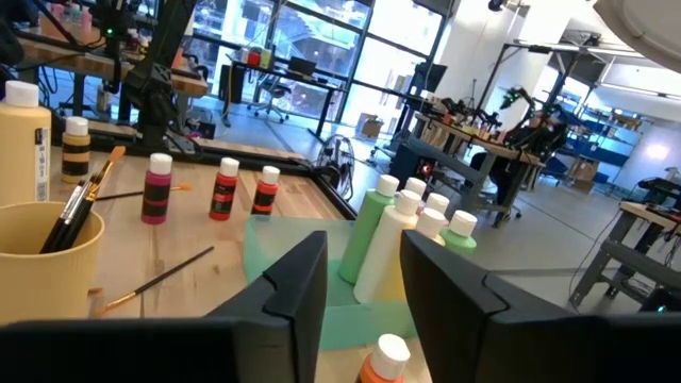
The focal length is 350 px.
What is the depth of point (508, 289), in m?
0.068
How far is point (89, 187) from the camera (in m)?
0.302
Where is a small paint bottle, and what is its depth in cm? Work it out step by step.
Position in the image: (226, 179)
Endpoints: (218, 219), (230, 157)
Apparent span = √((230 - 218)² + (219 - 157)²) = 63 px
Real span ≈ 10.2 cm
Distance from the camera = focal length · real span / apparent span = 350 · 10.2 / 63 = 56.7 cm
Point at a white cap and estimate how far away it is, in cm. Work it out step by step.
Position in the image: (391, 355)
Endpoints: (374, 350), (405, 364)
Apparent span = √((405 - 374)² + (364 - 350)²) = 34 px
Real span ≈ 2.6 cm
Distance from the camera = focal length · real span / apparent span = 350 · 2.6 / 34 = 26.8 cm
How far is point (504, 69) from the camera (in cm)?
465.8
